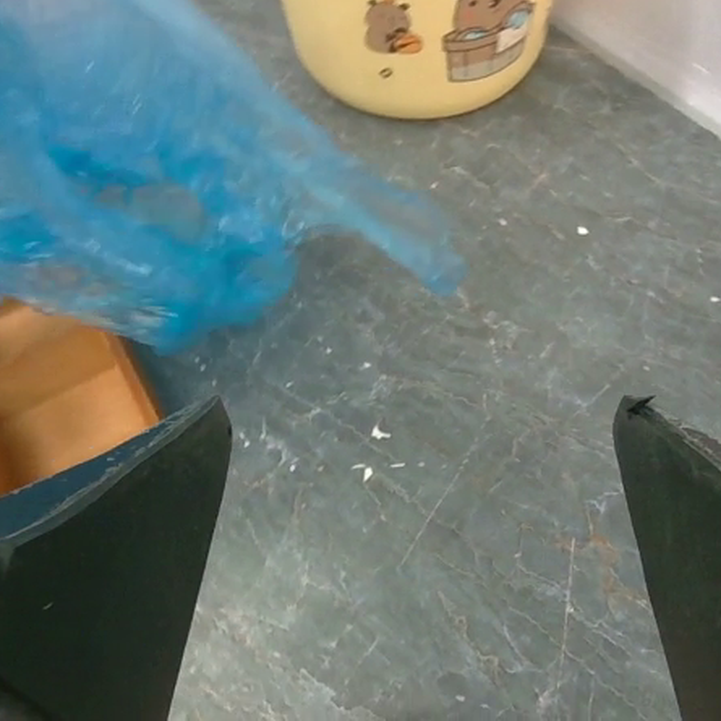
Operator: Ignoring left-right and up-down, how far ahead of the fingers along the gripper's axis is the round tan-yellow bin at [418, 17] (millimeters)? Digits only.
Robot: 365
